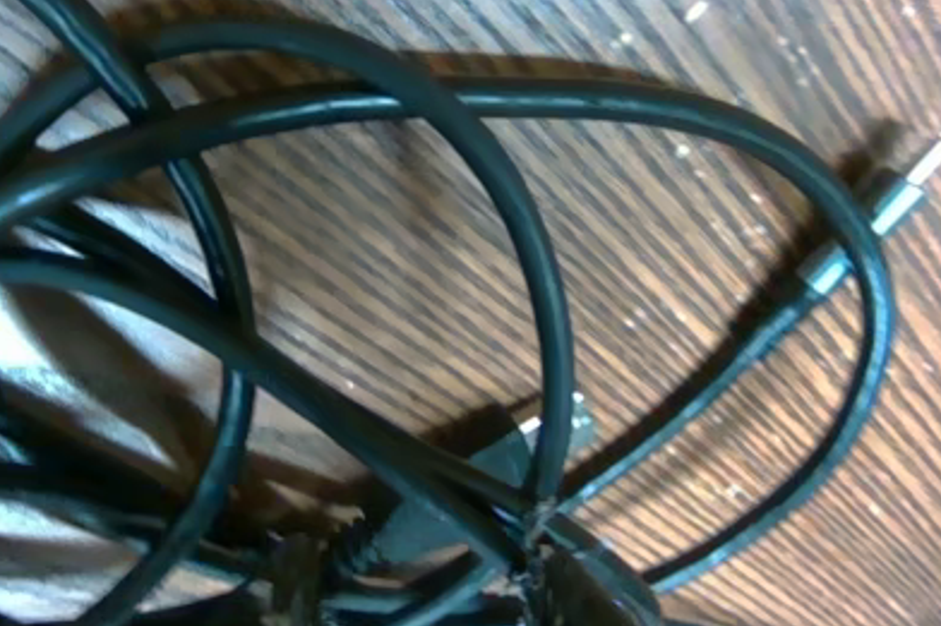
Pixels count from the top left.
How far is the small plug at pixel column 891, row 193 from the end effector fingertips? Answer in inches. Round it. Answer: approx. 4 in
